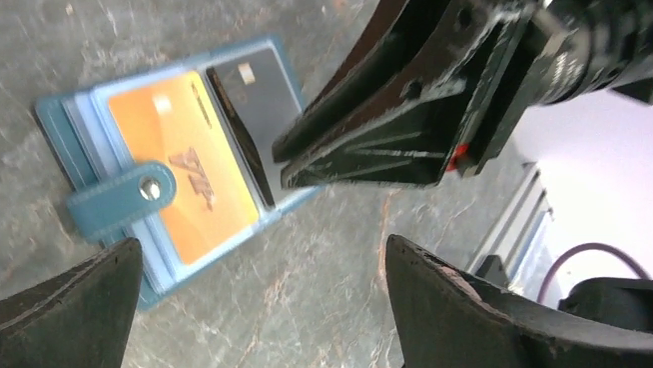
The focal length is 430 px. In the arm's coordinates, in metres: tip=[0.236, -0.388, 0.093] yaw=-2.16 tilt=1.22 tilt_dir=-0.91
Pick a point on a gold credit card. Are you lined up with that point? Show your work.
Gold credit card: pixel (165, 114)
Spot straight below the gripper: (167, 258)
Offset right in the picture ≈ -0.007 m
Offset up in the picture ≈ 0.068 m
Picture right, in the arm's axes = (cos(yaw), sin(yaw)) = (cos(-2.16), sin(-2.16)) = (-0.556, -0.831)
Picture up, in the arm's axes = (-sin(yaw), cos(yaw)) = (0.831, -0.556)
Move = offset right × picture right + offset up × picture up = -0.007 × (-0.556, -0.831) + 0.068 × (0.831, -0.556) = (0.060, -0.032) m
Goal = tip + move = (0.236, -0.388) + (0.060, -0.032) = (0.296, -0.420) m
Length of the move = √(0.060² + (-0.032)²) = 0.068 m
Lined up (within 0.02 m)? 0.068 ≥ 0.02, so no
